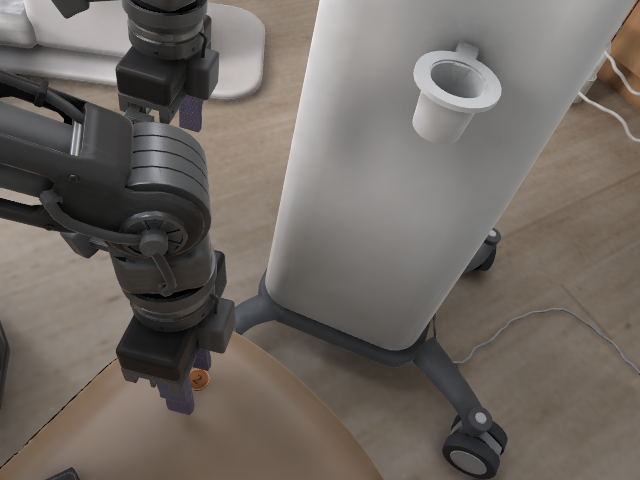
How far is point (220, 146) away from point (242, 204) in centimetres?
21.7

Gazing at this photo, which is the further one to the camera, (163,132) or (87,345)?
(87,345)

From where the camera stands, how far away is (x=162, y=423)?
56.6 cm

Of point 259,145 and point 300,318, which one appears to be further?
point 259,145

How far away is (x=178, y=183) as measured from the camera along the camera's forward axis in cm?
32.1

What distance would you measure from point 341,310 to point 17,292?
0.706m

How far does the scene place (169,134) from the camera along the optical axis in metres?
0.343

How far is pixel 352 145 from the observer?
0.786 metres

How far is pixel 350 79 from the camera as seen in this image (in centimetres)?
71.2

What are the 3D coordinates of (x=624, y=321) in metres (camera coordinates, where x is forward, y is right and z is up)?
(1.482, 0.792, -0.212)

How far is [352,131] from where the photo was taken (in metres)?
0.769

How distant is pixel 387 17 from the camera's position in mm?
639

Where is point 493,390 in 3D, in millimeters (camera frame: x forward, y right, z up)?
(1292, 393, -341)

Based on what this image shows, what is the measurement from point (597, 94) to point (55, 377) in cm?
200.3

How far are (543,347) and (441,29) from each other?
3.263ft

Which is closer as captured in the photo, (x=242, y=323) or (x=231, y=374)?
(x=231, y=374)

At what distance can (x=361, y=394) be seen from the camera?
1229 mm

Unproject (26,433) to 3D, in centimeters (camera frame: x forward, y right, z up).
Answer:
(106.2, -54.7, -36.0)

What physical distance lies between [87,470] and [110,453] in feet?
0.078

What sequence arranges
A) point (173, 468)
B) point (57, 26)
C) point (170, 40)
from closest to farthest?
1. point (170, 40)
2. point (173, 468)
3. point (57, 26)

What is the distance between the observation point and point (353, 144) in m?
0.784

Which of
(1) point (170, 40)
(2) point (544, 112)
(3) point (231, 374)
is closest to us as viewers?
(1) point (170, 40)

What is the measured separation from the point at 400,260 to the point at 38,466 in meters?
0.585
